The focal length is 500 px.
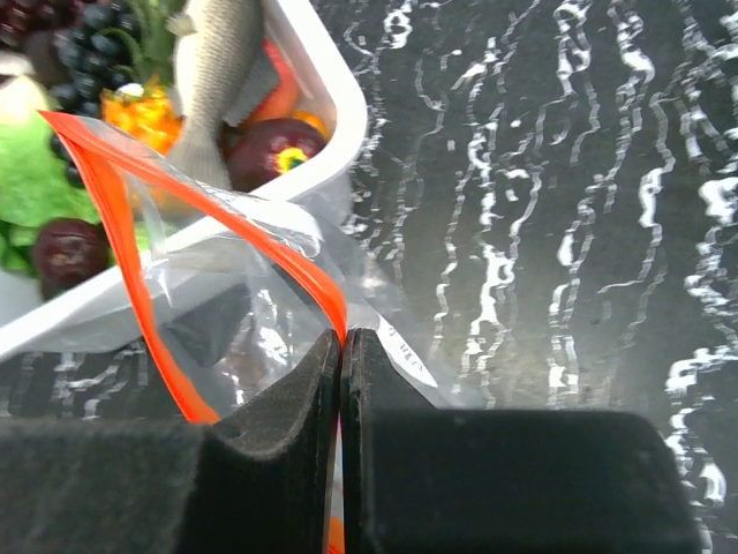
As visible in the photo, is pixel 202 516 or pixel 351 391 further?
pixel 351 391

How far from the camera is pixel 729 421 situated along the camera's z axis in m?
0.356

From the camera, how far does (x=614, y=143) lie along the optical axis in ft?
1.377

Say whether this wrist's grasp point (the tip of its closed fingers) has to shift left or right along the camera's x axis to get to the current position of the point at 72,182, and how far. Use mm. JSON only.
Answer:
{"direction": "left", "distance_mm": 220}

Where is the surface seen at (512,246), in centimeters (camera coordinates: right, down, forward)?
(11.7, -2.5, 40.8)

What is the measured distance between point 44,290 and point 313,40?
264 mm

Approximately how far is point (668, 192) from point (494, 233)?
0.145 meters

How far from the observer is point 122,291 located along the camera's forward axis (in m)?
0.292

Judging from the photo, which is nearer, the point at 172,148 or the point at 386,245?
the point at 172,148

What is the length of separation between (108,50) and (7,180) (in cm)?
12.3

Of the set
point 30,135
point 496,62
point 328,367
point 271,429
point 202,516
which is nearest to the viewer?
point 202,516

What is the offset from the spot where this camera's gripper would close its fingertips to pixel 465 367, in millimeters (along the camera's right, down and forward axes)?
(82, 52, 239)

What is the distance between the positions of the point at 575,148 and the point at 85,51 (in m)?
0.400

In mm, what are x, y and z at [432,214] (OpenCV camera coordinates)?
(54, -53, 423)

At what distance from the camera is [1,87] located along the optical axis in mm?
440

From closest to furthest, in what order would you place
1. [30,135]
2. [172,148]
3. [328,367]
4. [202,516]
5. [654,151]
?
[202,516] < [328,367] < [172,148] < [30,135] < [654,151]

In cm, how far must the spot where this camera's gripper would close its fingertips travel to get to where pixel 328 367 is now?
4.0

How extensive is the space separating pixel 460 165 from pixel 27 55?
368 millimetres

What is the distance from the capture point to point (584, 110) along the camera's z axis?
43.1 centimetres

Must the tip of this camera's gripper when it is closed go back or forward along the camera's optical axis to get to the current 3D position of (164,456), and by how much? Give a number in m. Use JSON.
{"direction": "back", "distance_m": 0.118}

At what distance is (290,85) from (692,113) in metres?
0.338

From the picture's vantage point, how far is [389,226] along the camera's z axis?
425mm

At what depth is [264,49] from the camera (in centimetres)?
39.4

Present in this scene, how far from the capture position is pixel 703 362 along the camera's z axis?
1.208 ft

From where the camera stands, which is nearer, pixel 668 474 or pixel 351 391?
pixel 668 474

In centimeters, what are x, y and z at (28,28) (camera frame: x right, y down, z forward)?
(-27.3, -19.9, 40.0)

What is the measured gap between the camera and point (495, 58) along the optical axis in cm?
45.4
